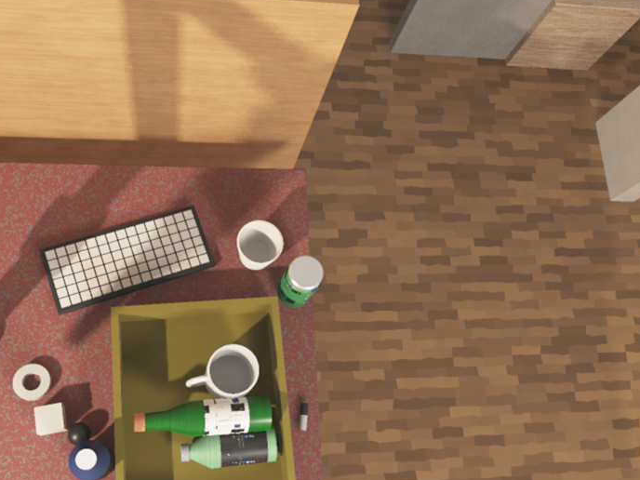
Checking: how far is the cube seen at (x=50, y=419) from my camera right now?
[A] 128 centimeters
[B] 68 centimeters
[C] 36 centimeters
[A]
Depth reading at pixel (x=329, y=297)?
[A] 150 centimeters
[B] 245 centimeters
[B]
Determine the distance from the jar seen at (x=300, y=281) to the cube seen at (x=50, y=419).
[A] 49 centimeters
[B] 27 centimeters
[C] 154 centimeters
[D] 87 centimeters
[A]
